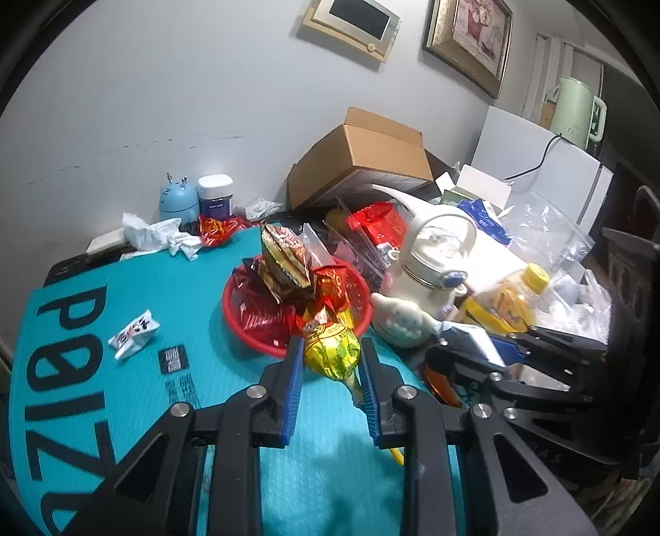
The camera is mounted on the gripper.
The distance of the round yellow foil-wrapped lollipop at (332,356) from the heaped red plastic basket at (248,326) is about 17.2 cm.
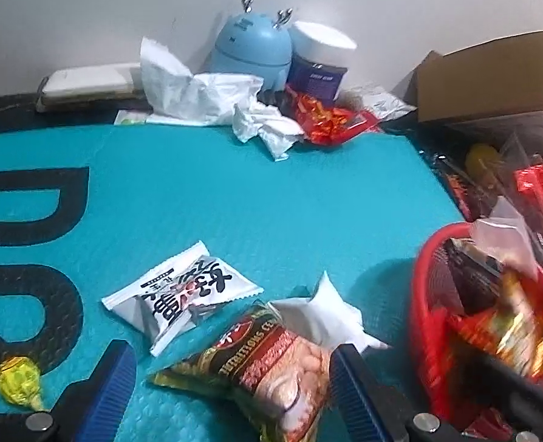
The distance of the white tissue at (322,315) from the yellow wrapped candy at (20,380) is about 17.0 cm.
